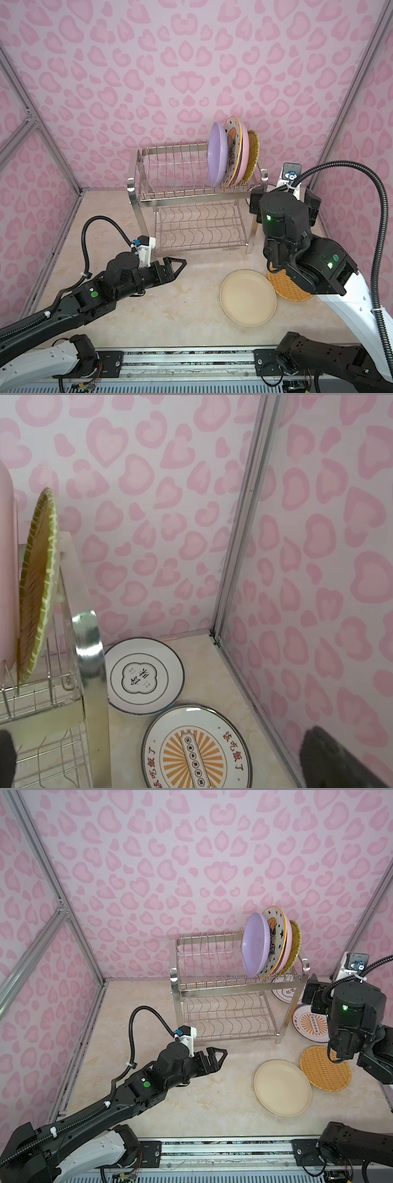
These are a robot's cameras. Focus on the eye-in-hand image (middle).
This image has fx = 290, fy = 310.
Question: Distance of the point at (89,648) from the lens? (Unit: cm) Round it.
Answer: approximately 21 cm

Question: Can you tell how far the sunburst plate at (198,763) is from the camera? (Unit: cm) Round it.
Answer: approximately 55 cm

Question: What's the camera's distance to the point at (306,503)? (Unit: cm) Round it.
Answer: approximately 54 cm

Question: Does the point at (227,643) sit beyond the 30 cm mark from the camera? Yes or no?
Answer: yes

